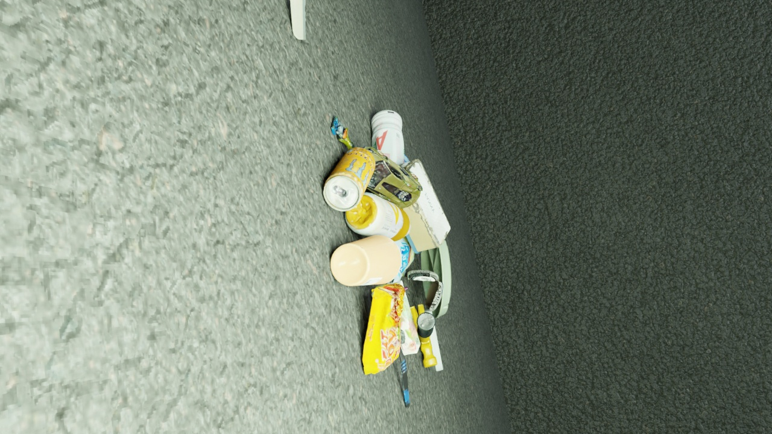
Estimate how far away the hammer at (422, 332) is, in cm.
106.7
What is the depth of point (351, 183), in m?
0.829
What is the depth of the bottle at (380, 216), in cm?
94.4
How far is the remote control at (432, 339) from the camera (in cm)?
123.3
